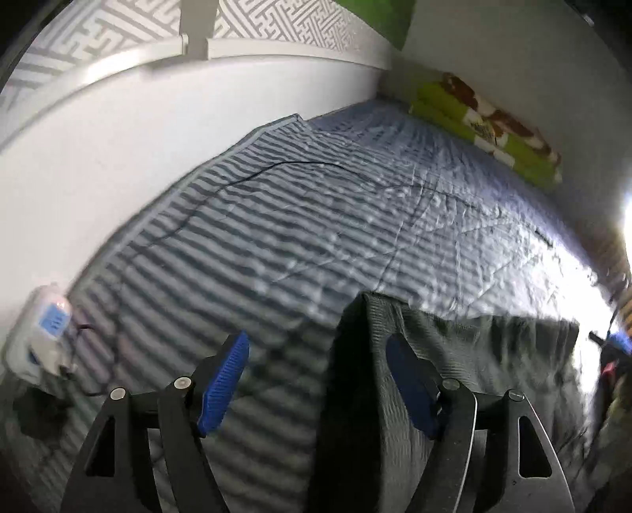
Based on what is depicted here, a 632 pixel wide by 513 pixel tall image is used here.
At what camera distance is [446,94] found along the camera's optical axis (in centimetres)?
79.2

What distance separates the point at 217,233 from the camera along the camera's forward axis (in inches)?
11.41

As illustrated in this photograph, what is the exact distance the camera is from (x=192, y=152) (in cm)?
29.1

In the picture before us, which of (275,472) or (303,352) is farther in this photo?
(303,352)

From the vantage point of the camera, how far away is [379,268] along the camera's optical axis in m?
0.292

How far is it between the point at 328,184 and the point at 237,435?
14.65 inches

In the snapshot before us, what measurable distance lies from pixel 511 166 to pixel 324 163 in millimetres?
1053

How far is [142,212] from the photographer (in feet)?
0.876

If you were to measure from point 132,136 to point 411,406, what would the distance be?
1.081ft

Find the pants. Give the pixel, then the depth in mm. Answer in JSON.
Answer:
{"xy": [494, 355], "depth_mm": 213}

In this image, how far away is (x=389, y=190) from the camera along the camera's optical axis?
0.409 metres

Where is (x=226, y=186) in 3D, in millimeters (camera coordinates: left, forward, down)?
(141, 345, -126)

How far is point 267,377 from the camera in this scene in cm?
19.8

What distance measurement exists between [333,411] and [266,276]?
0.156 metres

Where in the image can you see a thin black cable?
(237,182)

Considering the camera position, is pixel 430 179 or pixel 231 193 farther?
pixel 430 179

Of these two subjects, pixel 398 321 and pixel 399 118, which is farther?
pixel 399 118

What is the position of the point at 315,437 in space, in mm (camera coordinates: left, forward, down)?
(1, 169, 144)

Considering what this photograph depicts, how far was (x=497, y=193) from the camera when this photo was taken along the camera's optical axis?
55.6cm
